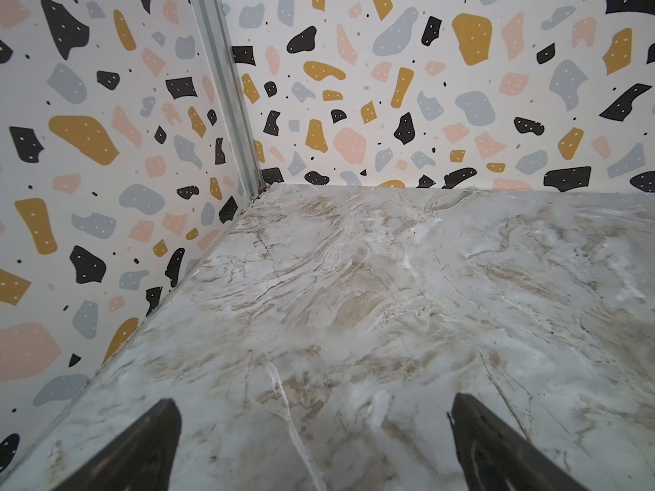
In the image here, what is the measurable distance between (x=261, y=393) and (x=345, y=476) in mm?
84

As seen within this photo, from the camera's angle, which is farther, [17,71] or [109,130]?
[109,130]

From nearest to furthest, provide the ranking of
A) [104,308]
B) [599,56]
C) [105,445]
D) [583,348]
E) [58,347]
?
[105,445]
[583,348]
[58,347]
[104,308]
[599,56]

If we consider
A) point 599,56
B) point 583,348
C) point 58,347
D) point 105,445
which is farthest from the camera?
point 599,56

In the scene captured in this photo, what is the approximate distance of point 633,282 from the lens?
28.1 cm

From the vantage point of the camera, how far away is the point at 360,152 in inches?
19.57

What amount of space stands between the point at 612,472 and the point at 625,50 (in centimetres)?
43.2

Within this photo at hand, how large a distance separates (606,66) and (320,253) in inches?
16.34

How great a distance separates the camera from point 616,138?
0.400m

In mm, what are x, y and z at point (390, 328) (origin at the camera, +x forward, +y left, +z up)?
(260, -59, -74)

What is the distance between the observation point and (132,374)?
24.3 cm

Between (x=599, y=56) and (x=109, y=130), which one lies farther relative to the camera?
(x=599, y=56)

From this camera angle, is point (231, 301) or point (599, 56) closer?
point (231, 301)

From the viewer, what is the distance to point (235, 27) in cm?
44.0

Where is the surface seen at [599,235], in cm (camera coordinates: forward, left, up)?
(34.0, -32.1, 1.1)

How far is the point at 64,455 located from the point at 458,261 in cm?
39.6

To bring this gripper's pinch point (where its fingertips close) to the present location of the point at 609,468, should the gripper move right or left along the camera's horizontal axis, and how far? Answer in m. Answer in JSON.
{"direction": "right", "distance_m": 0.176}

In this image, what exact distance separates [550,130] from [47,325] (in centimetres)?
65.1

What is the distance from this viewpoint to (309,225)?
16.26 inches

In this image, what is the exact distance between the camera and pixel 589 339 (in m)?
0.237

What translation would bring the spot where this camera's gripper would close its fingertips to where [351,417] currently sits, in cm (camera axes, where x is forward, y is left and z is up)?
(11.0, -2.2, -6.5)

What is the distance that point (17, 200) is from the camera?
0.769ft

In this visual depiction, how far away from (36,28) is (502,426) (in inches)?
16.48

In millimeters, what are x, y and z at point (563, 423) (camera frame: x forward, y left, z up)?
(189, -161, -114)

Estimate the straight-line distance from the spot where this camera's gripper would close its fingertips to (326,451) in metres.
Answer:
0.122

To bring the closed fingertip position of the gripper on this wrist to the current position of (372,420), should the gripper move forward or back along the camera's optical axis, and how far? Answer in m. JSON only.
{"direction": "forward", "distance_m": 0.107}

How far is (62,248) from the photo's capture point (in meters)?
0.266
